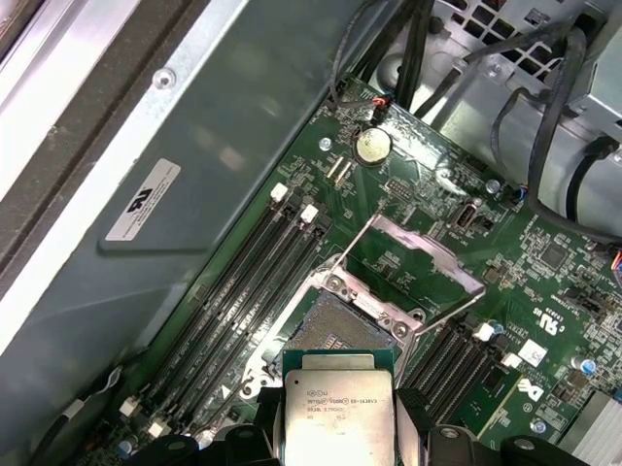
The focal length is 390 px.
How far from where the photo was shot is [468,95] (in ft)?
0.79

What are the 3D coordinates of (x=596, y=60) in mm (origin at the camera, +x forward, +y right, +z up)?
(143, 107, 67)

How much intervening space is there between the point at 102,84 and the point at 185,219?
0.09 m

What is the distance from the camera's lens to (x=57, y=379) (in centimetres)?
15.0

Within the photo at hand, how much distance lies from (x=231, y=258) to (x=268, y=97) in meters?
0.10

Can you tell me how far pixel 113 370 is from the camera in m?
0.21

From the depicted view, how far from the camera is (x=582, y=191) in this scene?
0.23 metres

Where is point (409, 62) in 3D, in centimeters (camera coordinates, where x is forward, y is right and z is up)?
(23.5, 6.1, 10.8)

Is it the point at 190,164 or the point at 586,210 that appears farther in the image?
the point at 586,210

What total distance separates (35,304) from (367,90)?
201 millimetres

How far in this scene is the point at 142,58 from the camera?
8.0 cm

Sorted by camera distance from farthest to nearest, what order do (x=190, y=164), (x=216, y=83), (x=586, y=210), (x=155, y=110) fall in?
(x=586, y=210), (x=190, y=164), (x=216, y=83), (x=155, y=110)

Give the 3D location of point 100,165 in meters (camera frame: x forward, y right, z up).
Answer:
(0.081, -0.045, 0.015)

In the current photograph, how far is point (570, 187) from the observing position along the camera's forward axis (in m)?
0.23

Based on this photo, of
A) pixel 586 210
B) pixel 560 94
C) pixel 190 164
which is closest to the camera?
pixel 190 164

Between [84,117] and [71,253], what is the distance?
0.095 feet

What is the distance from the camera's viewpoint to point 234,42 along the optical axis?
10.6 centimetres

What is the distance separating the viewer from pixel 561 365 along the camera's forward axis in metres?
0.22

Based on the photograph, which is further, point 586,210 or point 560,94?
point 586,210

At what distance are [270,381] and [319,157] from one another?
0.13 m

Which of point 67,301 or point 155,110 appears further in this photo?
point 67,301

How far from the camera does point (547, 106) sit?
16.0cm

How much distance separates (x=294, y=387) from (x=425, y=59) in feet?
0.70
